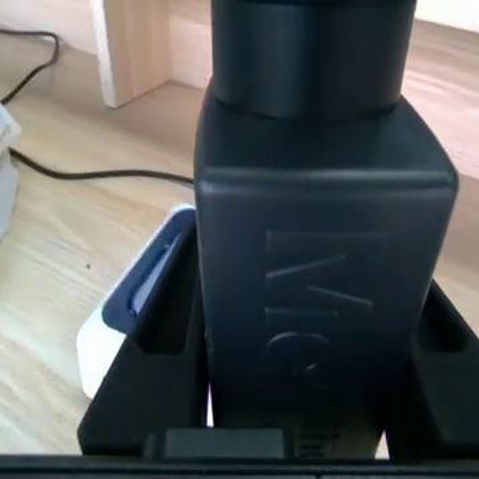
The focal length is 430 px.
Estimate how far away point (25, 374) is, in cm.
24.5
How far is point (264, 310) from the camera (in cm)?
6.9
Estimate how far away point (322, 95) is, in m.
0.06
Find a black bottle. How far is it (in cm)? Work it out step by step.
Position in the image: (326, 177)
Endpoints: (198, 228), (446, 228)
Size in the image = 446 − 198 = 248 px
Real size ≈ 3.5 cm
Distance from the camera = focal length × real size / size in the image = 430 × 3.5 / 248 = 6.1 cm
